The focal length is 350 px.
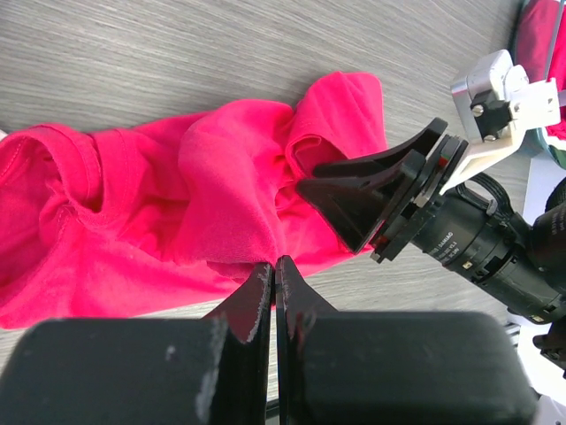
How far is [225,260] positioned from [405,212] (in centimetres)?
13.5

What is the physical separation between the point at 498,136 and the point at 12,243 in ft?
1.003

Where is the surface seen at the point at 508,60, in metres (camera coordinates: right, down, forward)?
(0.120, -0.082, 0.183)

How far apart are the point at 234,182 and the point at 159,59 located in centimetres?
14.7

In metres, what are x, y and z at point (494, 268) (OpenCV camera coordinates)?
(0.142, 0.036, 0.231)

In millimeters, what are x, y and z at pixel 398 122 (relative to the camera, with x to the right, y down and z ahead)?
(149, -119, 449)

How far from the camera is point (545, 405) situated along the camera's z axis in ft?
1.551

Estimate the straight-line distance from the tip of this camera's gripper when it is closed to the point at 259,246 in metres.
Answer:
0.010

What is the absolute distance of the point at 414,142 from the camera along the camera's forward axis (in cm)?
25.3

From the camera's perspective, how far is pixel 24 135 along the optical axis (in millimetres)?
211

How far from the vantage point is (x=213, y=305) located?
1.068ft

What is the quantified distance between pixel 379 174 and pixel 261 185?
110 mm

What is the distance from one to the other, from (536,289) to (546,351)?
0.048 metres

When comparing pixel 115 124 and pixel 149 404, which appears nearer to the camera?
pixel 149 404

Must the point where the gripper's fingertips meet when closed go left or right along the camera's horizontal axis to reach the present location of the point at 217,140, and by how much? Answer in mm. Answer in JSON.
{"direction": "left", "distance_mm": 42}

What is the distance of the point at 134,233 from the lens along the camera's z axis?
0.857 ft

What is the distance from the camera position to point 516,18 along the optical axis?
59.7 centimetres

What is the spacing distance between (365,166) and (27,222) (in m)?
0.249

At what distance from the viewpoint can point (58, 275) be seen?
23.8 cm

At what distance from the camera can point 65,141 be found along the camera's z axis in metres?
0.220

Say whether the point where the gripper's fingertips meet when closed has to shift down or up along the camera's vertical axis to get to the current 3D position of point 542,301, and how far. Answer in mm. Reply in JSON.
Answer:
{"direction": "down", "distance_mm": 38}

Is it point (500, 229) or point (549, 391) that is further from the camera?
point (549, 391)

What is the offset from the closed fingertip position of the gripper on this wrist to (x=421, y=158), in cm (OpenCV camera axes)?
(9.1, -5.4, 7.1)

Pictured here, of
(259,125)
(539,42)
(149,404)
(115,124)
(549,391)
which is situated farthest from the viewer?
(549,391)

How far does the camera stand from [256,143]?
29.1cm

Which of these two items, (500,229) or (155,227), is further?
(155,227)

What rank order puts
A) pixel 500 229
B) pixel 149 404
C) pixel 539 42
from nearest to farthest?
pixel 149 404 < pixel 500 229 < pixel 539 42
